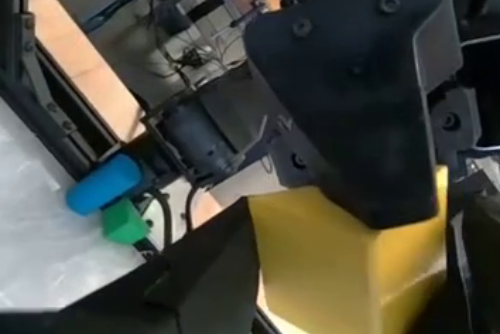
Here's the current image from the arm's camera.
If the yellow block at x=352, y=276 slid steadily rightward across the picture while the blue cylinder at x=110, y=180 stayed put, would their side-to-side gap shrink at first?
No.
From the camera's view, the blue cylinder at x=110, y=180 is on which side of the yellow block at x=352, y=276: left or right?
Left.
